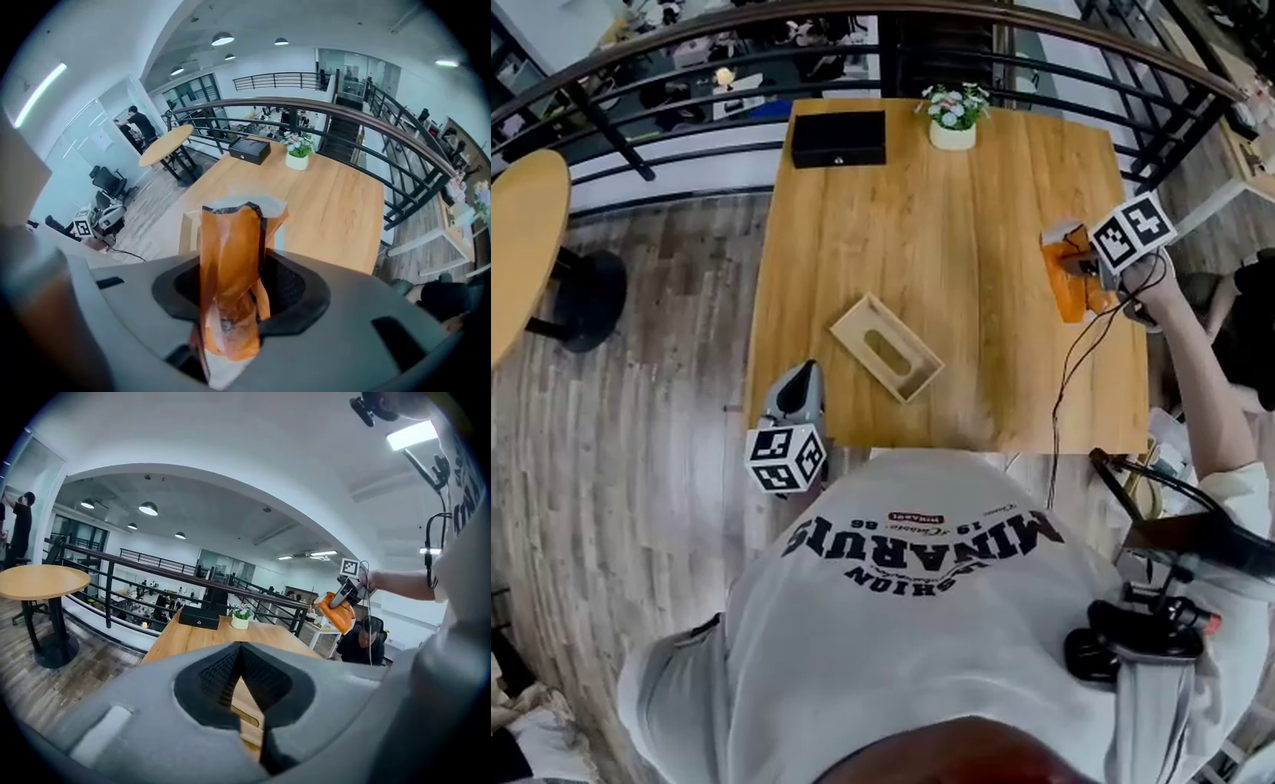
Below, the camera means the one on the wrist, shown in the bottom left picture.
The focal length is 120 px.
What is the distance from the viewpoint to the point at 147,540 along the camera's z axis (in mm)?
5178

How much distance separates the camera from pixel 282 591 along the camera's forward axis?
21.970ft

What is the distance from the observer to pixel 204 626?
0.69m

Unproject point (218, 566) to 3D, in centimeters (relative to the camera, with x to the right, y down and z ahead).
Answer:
(-143.5, -119.1, 655.1)

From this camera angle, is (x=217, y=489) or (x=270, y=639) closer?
(x=270, y=639)

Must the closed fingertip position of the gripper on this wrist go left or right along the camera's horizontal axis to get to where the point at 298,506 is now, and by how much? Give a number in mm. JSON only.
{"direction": "right", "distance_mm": 695}

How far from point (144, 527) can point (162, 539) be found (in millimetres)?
1280

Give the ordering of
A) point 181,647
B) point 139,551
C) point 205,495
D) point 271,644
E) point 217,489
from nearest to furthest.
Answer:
point 181,647 → point 271,644 → point 217,489 → point 205,495 → point 139,551

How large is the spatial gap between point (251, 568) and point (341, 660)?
619.3 centimetres

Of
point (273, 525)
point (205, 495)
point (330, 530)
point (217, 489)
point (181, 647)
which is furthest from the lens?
point (273, 525)

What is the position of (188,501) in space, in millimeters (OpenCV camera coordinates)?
(-2022, -3223, 3532)

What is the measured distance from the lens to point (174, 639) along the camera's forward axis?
0.49 m

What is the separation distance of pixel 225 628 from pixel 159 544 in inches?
277.05

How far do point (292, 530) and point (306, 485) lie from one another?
2.97m

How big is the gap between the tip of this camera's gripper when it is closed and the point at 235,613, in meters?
0.75

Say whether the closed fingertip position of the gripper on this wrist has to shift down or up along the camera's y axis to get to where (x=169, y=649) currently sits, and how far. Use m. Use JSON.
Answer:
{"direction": "down", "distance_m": 0.216}

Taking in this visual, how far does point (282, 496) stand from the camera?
45.80 inches

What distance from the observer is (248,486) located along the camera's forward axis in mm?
1085

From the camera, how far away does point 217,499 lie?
3.32m

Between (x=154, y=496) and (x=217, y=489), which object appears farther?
(x=154, y=496)

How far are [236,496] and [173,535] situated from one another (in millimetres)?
4187

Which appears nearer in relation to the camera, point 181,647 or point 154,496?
point 181,647

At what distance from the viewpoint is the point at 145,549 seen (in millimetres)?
5203

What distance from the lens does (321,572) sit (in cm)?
489.1

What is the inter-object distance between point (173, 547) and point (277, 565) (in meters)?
5.99

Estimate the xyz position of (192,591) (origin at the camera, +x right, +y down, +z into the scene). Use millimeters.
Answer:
(-2778, 264, 6126)

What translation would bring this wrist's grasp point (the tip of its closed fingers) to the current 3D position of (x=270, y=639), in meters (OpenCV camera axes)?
(0.195, 0.337, 0.698)
